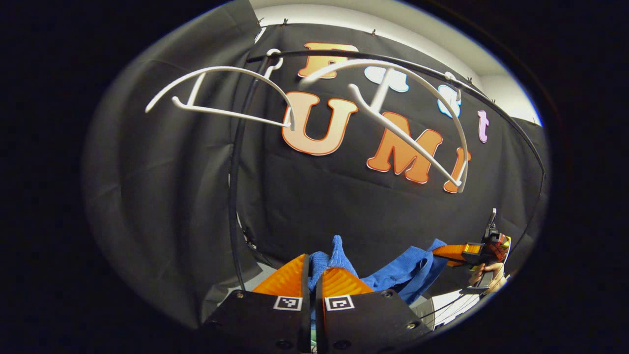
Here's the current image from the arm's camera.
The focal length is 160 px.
> Nearer to camera: pixel [279, 292], or pixel [338, 220]? Reply in plain English.
Between pixel [279, 292] and pixel [338, 220], the lens is nearest to pixel [279, 292].
> Camera-to-pixel [270, 220] range? Answer in mm. A rough figure will do. Reply in plain English.
In this image, the depth of pixel [270, 220] is roughly 876 mm.
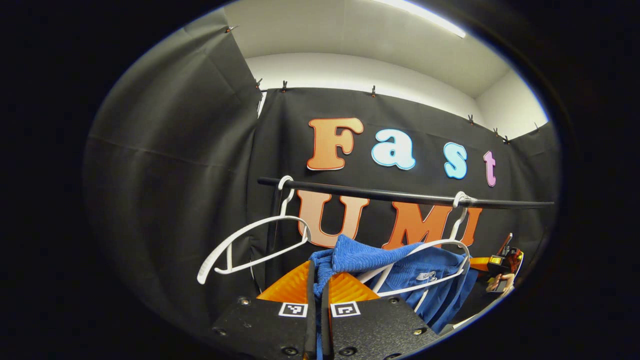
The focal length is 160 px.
> Nearer to camera: pixel [252, 204], or the black rail at [399, 196]? Reply in plain English.
Between pixel [252, 204] and the black rail at [399, 196], the lens is nearest to the black rail at [399, 196].
> Camera-to-pixel [324, 134] range? Answer in mm. A rough figure will do. Reply in plain English.
In this image, the depth of pixel [324, 134] is roughly 749 mm.
